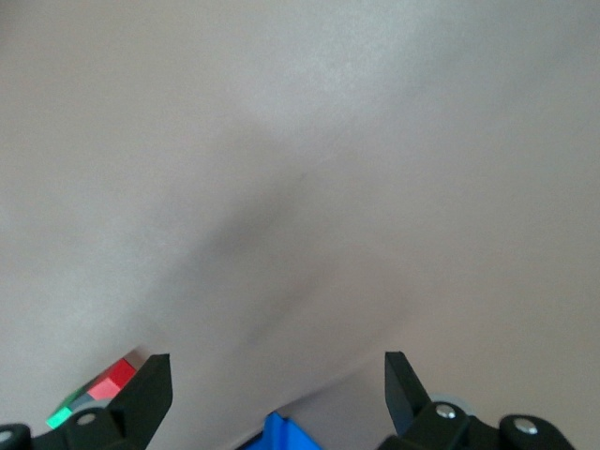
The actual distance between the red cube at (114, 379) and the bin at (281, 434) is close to 8.2 inches.
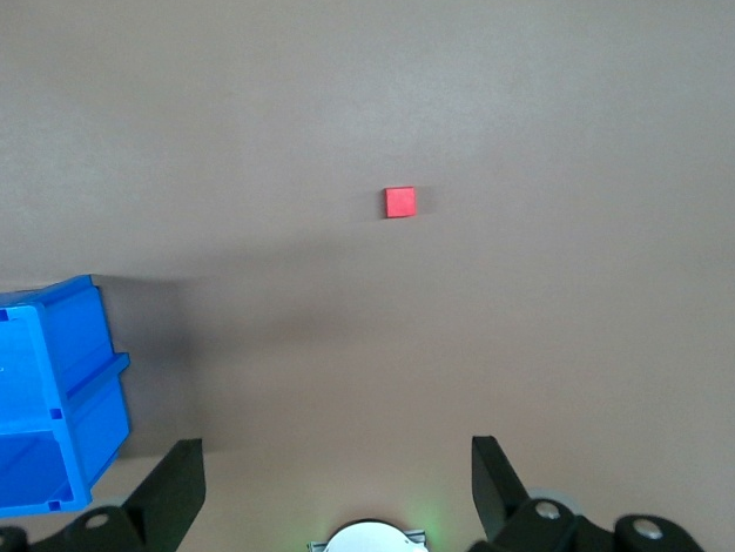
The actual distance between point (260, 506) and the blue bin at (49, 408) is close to 13.8 inches.
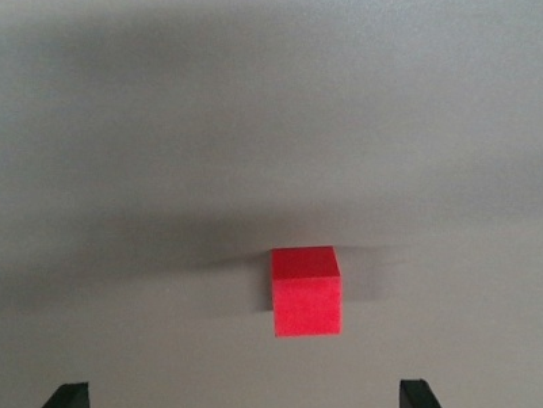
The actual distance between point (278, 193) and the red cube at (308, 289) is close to 2.1 inches.
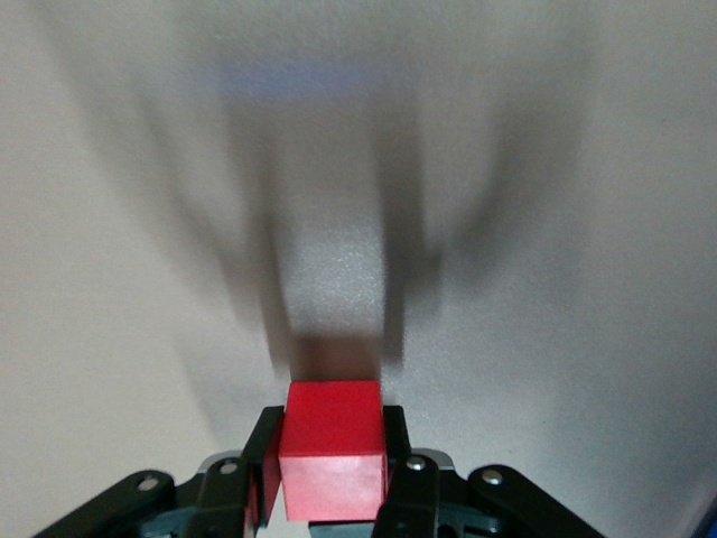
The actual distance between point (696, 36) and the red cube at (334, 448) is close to 6.1 inches.
